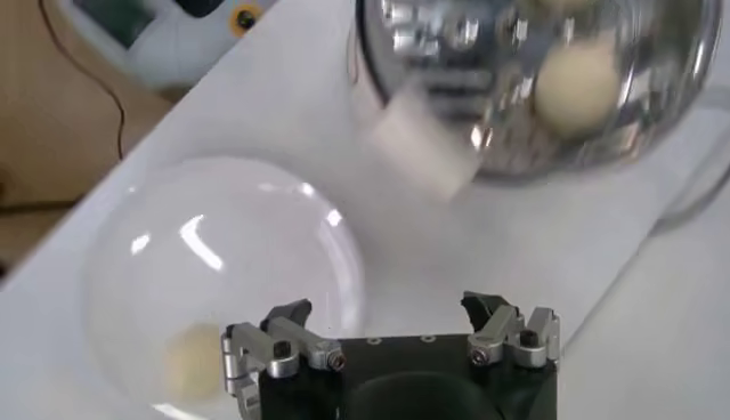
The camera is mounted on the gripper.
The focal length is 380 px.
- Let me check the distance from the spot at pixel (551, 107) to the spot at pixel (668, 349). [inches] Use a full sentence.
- The Euclidean distance from the spot at pixel (551, 107) to the spot at pixel (668, 349) measures 14.9 inches.
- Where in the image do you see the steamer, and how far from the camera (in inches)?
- (536, 80), 13.9 inches
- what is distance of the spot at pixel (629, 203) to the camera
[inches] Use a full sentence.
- The camera is separated from the spot at pixel (629, 203) by 21.7 inches.
